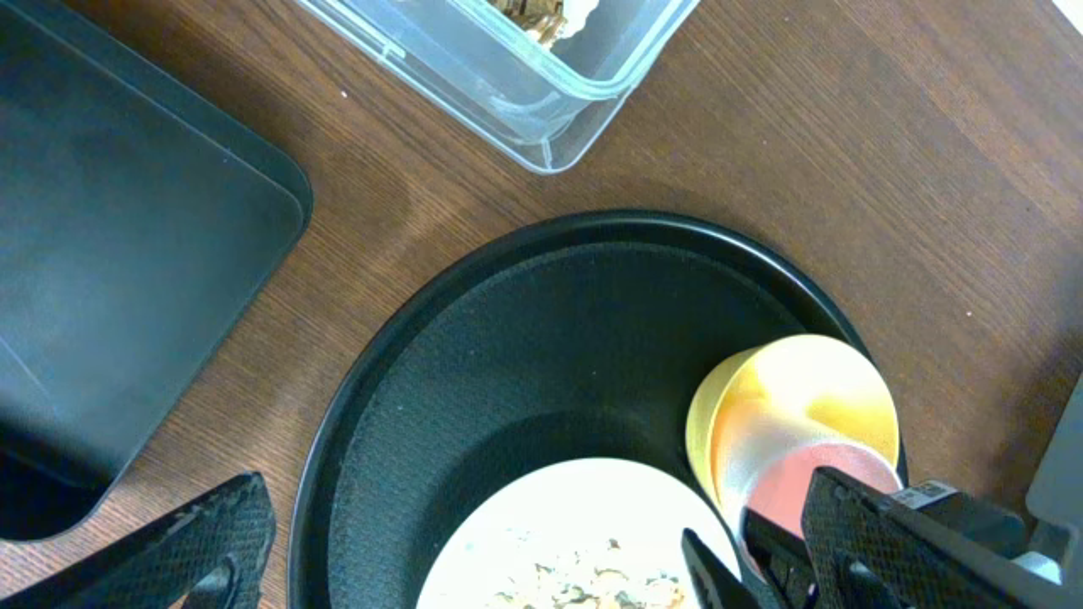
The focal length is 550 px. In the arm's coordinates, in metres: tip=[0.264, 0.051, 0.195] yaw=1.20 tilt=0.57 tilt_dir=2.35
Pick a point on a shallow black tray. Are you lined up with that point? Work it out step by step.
Shallow black tray: at (156, 203)
Spot straight below the gripper: (441, 390)
Offset right in the picture: about -0.137 m
Offset up in the picture: about 0.090 m
Picture right, in the arm's axes = (cos(yaw), sin(yaw)) = (cos(1.20), sin(1.20)) = (0.362, 0.932)
Picture up, in the arm's axes = (-sin(yaw), cos(yaw)) = (-0.932, 0.362)
Move = offset right * picture right + offset up * picture up = -0.137 * (0.362, 0.932) + 0.090 * (-0.932, 0.362) = (-0.133, -0.095) m
Target = tip + move = (0.264, 0.051) + (-0.133, -0.095) = (0.131, -0.044) m
Distance to move = sqrt((-0.133)^2 + (-0.095)^2) = 0.163 m
Lined up (within 0.02 m)? 0.163 >= 0.02, so no
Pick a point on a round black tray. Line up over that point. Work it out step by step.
Round black tray: at (535, 366)
Spot straight below the gripper: (441, 390)
Offset right in the picture: about 0.051 m
Offset up in the picture: about 0.012 m
Picture right, in the arm's axes = (cos(yaw), sin(yaw)) = (cos(1.20), sin(1.20)) = (0.362, 0.932)
Picture up, in the arm's axes = (-sin(yaw), cos(yaw)) = (-0.932, 0.362)
Move = offset right * picture right + offset up * picture up = 0.051 * (0.362, 0.932) + 0.012 * (-0.932, 0.362) = (0.007, 0.052) m
Target = tip + move = (0.264, 0.051) + (0.007, 0.052) = (0.271, 0.103) m
Distance to move = sqrt(0.007^2 + 0.052^2) = 0.052 m
Lined up before the move (within 0.02 m)? 0.052 >= 0.02, so no
